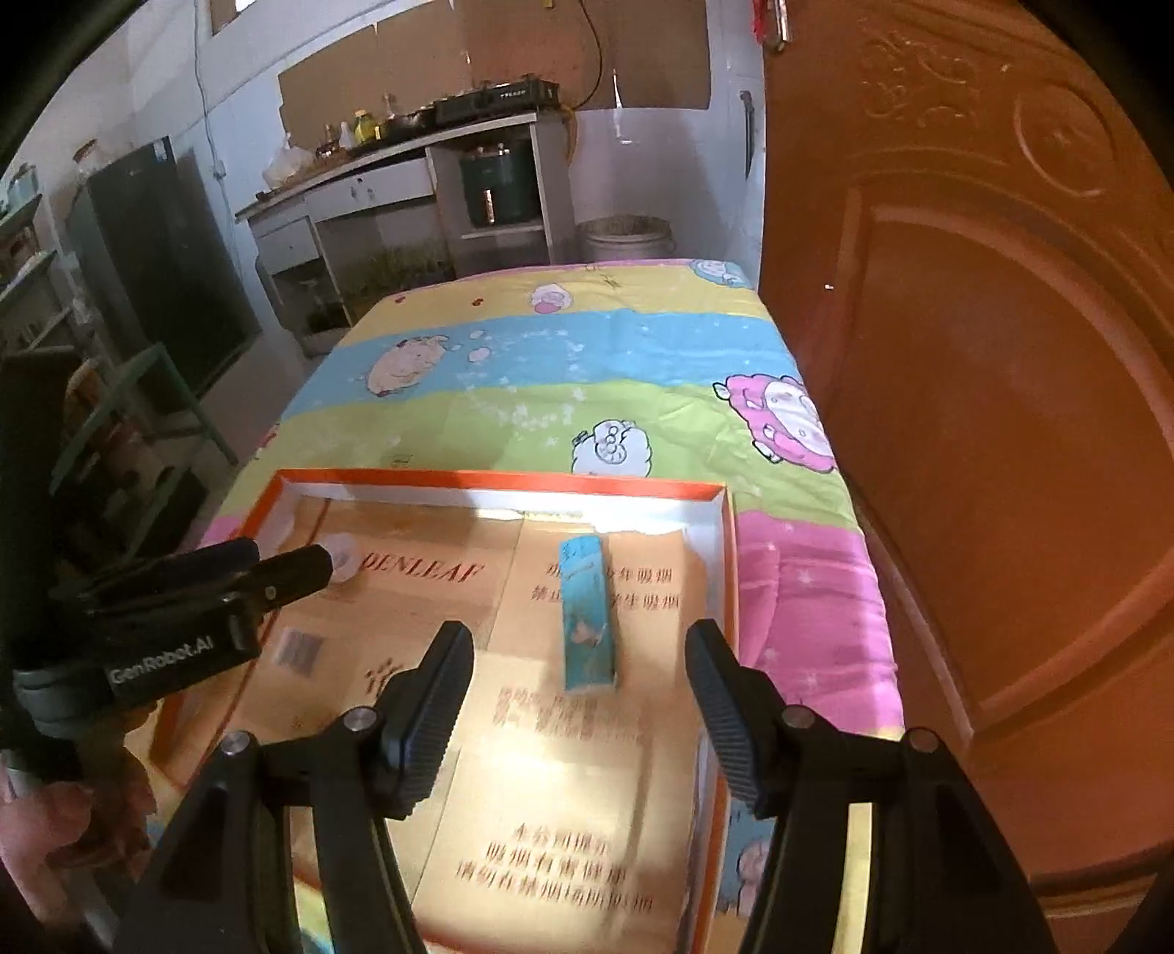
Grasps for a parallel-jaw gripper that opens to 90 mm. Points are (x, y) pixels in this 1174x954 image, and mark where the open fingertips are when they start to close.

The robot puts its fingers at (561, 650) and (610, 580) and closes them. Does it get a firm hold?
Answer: No

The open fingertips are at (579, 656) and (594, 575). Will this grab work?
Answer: No

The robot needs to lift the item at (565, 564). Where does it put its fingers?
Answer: [[542, 618], [632, 608]]

